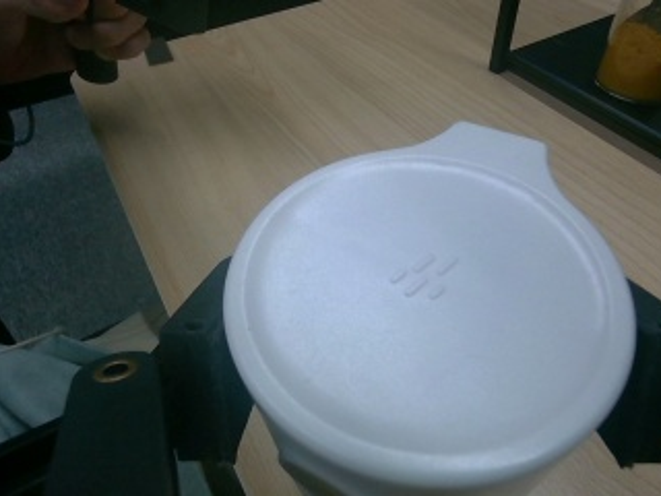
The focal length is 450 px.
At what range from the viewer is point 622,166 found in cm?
30.1

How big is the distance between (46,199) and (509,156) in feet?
4.546

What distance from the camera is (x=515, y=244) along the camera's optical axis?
80 millimetres

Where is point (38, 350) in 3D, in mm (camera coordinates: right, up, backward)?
(-160, -56, -259)

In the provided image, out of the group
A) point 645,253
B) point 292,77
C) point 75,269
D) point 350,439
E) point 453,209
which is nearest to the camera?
point 350,439

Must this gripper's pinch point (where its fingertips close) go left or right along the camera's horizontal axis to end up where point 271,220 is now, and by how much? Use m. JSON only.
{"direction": "left", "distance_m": 0.029}

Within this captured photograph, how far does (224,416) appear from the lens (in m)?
0.074

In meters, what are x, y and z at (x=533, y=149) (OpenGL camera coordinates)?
(0.053, 0.026, -0.113)

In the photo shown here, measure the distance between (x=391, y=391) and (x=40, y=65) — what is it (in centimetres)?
33.6

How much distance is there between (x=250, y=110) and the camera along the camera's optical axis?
1.243ft

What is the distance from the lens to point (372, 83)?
399 mm

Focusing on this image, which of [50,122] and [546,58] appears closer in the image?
[546,58]

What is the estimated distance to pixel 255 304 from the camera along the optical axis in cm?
7.4

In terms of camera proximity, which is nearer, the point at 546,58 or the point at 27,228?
the point at 546,58

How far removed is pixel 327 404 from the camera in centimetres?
6.2

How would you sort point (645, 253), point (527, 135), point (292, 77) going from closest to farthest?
point (645, 253) → point (527, 135) → point (292, 77)

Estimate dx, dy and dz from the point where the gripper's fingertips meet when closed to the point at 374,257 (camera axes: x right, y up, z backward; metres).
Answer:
(-0.010, 0.005, 0.031)

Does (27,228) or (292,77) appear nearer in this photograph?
(292,77)

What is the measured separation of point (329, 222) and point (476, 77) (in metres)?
0.366

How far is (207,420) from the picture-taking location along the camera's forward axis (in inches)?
2.92

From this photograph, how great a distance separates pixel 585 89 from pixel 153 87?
36.4cm

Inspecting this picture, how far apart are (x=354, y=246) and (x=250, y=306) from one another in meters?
0.021

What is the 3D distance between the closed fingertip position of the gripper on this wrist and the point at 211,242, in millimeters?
190

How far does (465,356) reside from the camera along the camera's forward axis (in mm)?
67

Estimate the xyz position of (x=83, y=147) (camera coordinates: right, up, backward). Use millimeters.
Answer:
(-728, 297, -1391)

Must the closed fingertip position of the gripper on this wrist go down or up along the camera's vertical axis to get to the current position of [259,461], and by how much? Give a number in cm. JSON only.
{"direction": "down", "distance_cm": 8.6}
